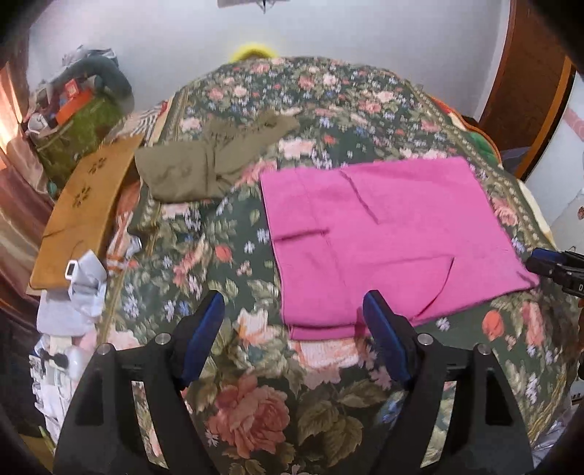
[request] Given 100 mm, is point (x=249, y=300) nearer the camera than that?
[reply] No.
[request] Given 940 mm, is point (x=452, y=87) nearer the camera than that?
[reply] No.
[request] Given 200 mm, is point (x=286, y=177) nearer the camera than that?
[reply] No.
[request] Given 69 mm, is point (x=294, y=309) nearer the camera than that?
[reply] No.
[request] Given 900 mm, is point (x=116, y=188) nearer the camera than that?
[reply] Yes.
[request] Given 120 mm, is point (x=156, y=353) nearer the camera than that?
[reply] Yes.
